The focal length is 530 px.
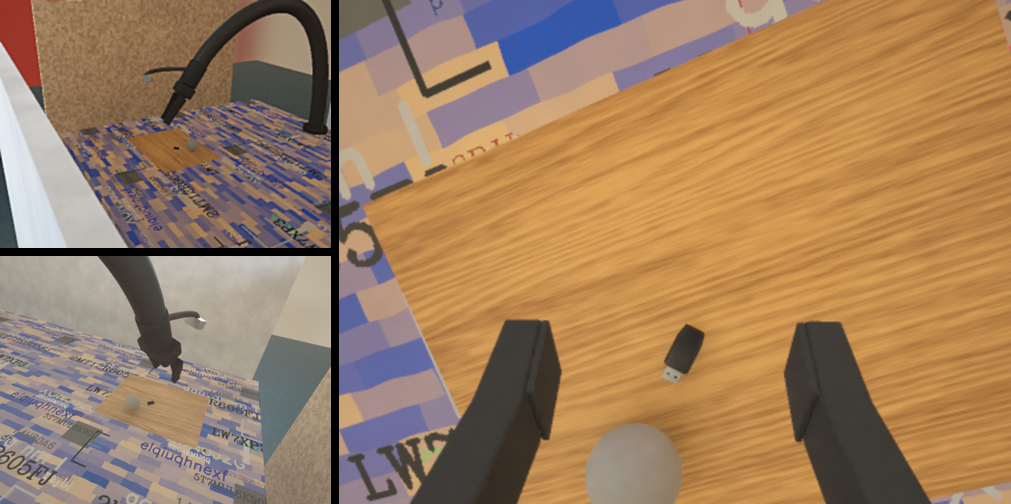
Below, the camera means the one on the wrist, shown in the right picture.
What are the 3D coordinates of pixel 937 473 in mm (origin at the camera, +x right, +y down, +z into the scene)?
(116, 98, 234)

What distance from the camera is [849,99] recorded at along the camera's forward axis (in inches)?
8.22

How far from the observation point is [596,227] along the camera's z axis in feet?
0.777

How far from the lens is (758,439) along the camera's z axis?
9.63 inches

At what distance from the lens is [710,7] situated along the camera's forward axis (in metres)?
0.211

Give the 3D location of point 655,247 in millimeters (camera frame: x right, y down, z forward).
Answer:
(-9, -2, 234)

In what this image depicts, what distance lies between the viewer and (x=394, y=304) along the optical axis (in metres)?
0.263

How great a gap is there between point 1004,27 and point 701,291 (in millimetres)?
154

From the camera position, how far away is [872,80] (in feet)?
0.676

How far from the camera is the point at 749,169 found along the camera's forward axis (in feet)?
0.724

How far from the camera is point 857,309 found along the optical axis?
0.225 m

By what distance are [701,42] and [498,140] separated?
3.89 inches

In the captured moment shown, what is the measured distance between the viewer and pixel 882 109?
20.7cm

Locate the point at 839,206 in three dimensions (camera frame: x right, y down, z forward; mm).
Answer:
(68, -19, 218)

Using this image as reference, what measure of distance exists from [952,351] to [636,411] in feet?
0.465
